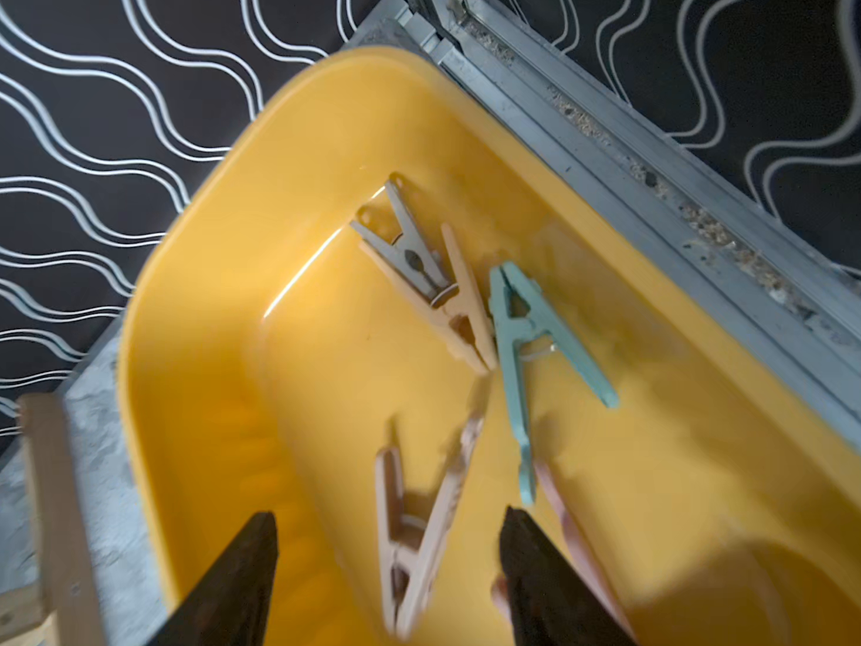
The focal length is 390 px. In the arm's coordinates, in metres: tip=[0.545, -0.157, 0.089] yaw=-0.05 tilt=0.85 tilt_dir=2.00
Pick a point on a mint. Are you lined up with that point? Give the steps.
Mint: pixel (523, 327)
Spot straight below the gripper: (469, 501)
Gap right in the image ≈ 0.025 m
Gap up in the image ≈ 0.056 m
Image right, in the arm's axes = (cos(yaw), sin(yaw)) = (cos(-0.05), sin(-0.05)) = (0.999, -0.050)
Image up, in the arm's axes = (-sin(yaw), cos(yaw)) = (0.050, 0.999)
Move = gap right × image right + gap up × image up = 0.025 × (0.999, -0.050) + 0.056 × (0.050, 0.999) = (0.028, 0.055) m
New position = tip + move = (0.545, -0.157) + (0.028, 0.055) = (0.573, -0.102) m
Distance to move = √(0.028² + 0.055²) = 0.062 m
Lined up (within 0.02 m)? 0.062 ≥ 0.02, so no
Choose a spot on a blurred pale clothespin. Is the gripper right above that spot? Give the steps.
Blurred pale clothespin: pixel (440, 521)
Spot straight below the gripper: (469, 501)
Gap right in the image ≈ -0.009 m
Gap up in the image ≈ -0.005 m
Image right, in the arm's axes = (cos(yaw), sin(yaw)) = (cos(-0.05), sin(-0.05)) = (0.999, -0.050)
Image up, in the arm's axes = (-sin(yaw), cos(yaw)) = (0.050, 0.999)
Move = gap right × image right + gap up × image up = -0.009 × (0.999, -0.050) + (-0.005) × (0.050, 0.999) = (-0.009, -0.005) m
New position = tip + move = (0.545, -0.157) + (-0.009, -0.005) = (0.536, -0.162) m
Distance to move = √((-0.009)² + (-0.005)²) = 0.010 m
Lined up (within 0.02 m)? 0.010 < 0.02, so yes
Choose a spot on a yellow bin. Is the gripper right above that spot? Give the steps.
Yellow bin: pixel (187, 309)
Spot straight below the gripper: (469, 501)
Gap right in the image ≈ -0.116 m
Gap up in the image ≈ 0.072 m
Image right, in the arm's axes = (cos(yaw), sin(yaw)) = (cos(-0.05), sin(-0.05)) = (0.999, -0.050)
Image up, in the arm's axes = (-sin(yaw), cos(yaw)) = (0.050, 0.999)
Move = gap right × image right + gap up × image up = -0.116 × (0.999, -0.050) + 0.072 × (0.050, 0.999) = (-0.112, 0.078) m
New position = tip + move = (0.545, -0.157) + (-0.112, 0.078) = (0.433, -0.079) m
Distance to move = √((-0.112)² + 0.078²) = 0.136 m
Lined up (within 0.02 m)? 0.136 ≥ 0.02, so no
